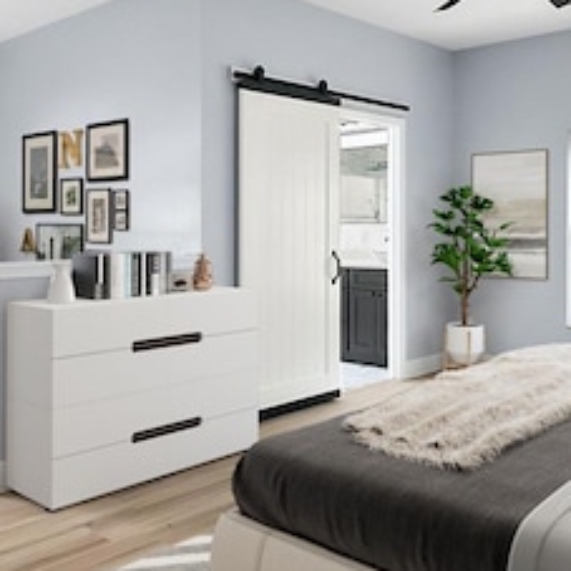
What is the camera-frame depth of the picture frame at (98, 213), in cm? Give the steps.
Opposite edges: (98, 187), (98, 244)
Real size across the view ≈ 38.8 cm
Apparent size = 244 - 187 = 57 px
Focal length ≈ 740 px
Depth = focal length × real size / apparent size = 740 × 38.8 / 57 = 503.7 cm
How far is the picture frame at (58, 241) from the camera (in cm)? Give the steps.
Opposite edges: (33, 241), (84, 241)
Real size across the view ≈ 37.0 cm
Apparent size = 84 - 33 = 51 px
Depth = focal length × real size / apparent size = 740 × 37.0 / 51 = 536.9 cm
